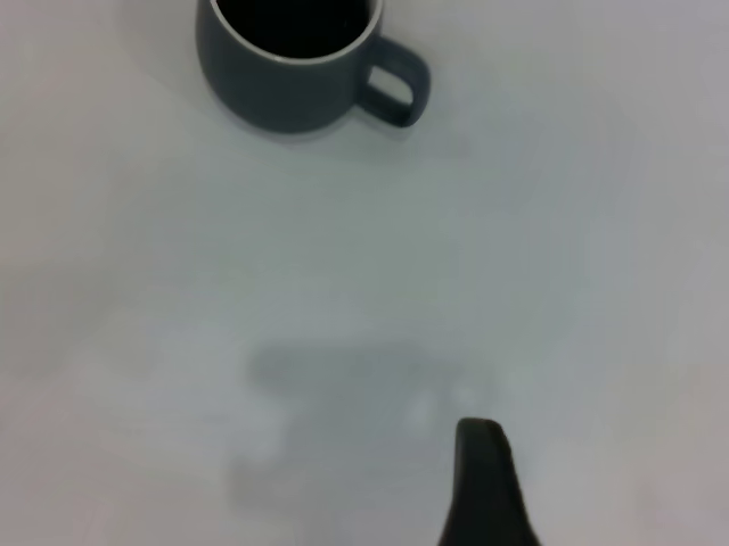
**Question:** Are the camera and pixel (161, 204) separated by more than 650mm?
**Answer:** No.

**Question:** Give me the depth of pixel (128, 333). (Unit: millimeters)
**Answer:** Estimated at 372mm.

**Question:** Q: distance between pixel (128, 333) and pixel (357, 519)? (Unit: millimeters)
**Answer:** Around 159mm.

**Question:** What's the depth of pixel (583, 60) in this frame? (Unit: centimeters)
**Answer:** 45.9cm from the camera.

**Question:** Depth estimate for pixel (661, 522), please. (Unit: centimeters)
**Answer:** Roughly 41.3cm.

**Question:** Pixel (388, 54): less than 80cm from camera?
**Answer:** Yes.

